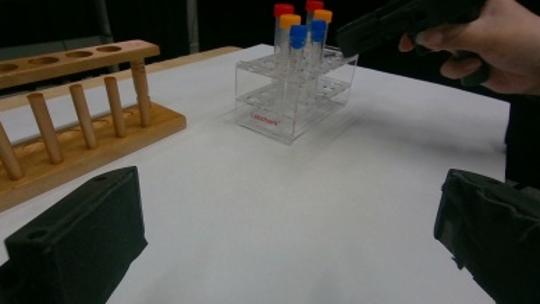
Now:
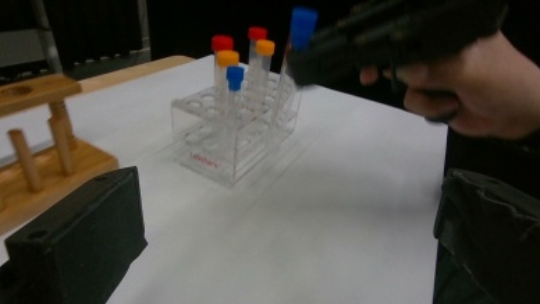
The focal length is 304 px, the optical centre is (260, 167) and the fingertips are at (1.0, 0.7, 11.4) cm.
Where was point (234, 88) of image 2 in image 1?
[296, 46]
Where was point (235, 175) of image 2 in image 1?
[294, 133]
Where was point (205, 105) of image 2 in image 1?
[267, 67]
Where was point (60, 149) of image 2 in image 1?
[141, 107]
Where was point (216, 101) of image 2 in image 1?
[276, 64]
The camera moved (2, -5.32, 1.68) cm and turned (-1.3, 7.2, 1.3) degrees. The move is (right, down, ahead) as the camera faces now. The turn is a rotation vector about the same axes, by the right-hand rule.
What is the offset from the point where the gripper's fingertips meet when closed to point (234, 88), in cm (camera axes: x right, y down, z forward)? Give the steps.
In image 1: (296, 46)
Lens distortion: small
With the camera's turn undone = (296, 46) rotated by (1.3, -7.2, -1.3) degrees = (255, 38)
Shift in y = 38 − 88 = -50 px
Pixels from centre = 38 − 167 = -129 px
Depth = (focal length × move down − pixels from centre × move ahead) ÷ shift = (304 × (-5.32) − (-129) × 1.68) ÷ (-50) = (-1617.28 − (-216.72)) ÷ (-50) = -1400.56 ÷ (-50) = 28.0 cm
Right of the camera = (x − centre x) × depth ÷ focal length = (234 − 260) × 28.0 ÷ 304 = -2.4 cm
Down from the camera = (y − centre y) × depth ÷ focal length = (88 − 167) × 28.0 ÷ 304 = -7.3 cm
From the fingertips = (right, down, depth) − fingertips = (-2.4, -7.3, 28.0) − (1.0, 0.7, 11.4) = (-3.4, -8.0, 16.6) cm
Between the fingers? no
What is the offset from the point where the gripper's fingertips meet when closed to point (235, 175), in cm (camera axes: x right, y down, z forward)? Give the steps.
In image 1: (294, 133)
Lens distortion: small
With the camera's turn undone = (294, 133) rotated by (1.3, -7.2, -1.3) degrees = (255, 126)
Shift in y = 126 − 175 = -49 px
Pixels from centre = 126 − 167 = -41 px
Depth = (focal length × move down − pixels from centre × move ahead) ÷ shift = (304 × (-5.32) − (-41) × 1.68) ÷ (-49) = (-1617.28 − (-68.88)) ÷ (-49) = -1548.4 ÷ (-49) = 31.6 cm
Right of the camera = (x − centre x) × depth ÷ focal length = (235 − 260) × 31.6 ÷ 304 = -2.6 cm
Down from the camera = (y − centre y) × depth ÷ focal length = (175 − 167) × 31.6 ÷ 304 = 0.8 cm
From the fingertips = (right, down, depth) − fingertips = (-2.6, 0.8, 31.6) − (1.0, 0.7, 11.4) = (-3.6, 0.1, 20.2) cm
Between the fingers? no
